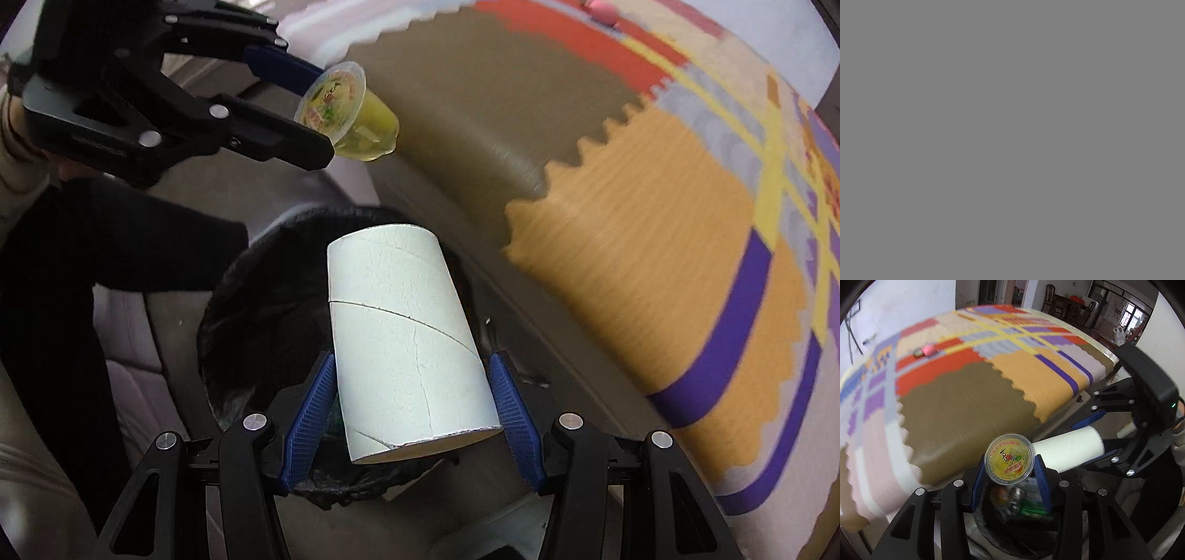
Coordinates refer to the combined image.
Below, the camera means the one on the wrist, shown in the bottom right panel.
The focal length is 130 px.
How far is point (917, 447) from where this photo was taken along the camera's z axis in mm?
128

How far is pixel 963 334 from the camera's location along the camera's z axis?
0.950 feet

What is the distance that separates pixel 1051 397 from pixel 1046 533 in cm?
28.9

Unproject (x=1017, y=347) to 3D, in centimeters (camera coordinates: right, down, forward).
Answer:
(1.3, -18.4, 27.3)

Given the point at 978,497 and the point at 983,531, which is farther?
the point at 983,531

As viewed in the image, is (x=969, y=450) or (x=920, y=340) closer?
(x=969, y=450)

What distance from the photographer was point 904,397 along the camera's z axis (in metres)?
0.160

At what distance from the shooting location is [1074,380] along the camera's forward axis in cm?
24.0

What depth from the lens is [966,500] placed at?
0.214 ft

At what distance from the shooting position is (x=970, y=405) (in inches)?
6.71

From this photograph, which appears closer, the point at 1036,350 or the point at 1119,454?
the point at 1119,454

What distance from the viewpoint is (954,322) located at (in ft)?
1.181

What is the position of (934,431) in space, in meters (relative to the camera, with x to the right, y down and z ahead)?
(-0.095, 0.007, 0.143)

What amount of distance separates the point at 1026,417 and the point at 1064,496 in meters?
0.126

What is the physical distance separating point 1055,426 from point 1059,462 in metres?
0.473

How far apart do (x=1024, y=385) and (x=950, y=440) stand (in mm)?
135

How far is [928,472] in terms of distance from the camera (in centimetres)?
12.2
